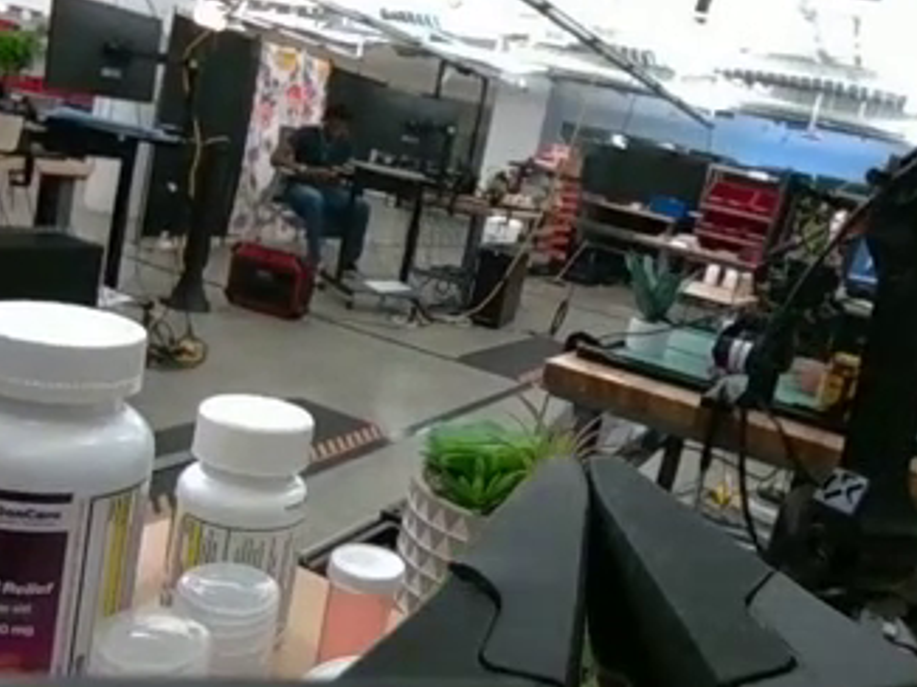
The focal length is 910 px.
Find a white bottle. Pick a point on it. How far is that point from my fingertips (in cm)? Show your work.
Where the fingertips would meet: pixel (599, 501), depth ≈ 11.0 cm
White bottle: pixel (243, 491), depth ≈ 33.4 cm
Ahead = object depth - fingertip depth = 33.4 - 11.0 = 22.4 cm
Right of the fingertips ≈ -11.0 cm
Down from the fingertips ≈ 3.6 cm
Distance = sqrt(ahead^2 + right^2 + down^2) = sqrt(22.4^2 + (-11.0)^2 + 3.6^2) = 25.2 cm
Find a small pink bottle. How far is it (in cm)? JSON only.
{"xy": [361, 564], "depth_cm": 31.7}
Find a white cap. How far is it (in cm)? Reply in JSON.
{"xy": [54, 353], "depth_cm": 25.2}
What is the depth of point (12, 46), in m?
3.541
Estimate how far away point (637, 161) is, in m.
5.715
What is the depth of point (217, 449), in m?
0.331
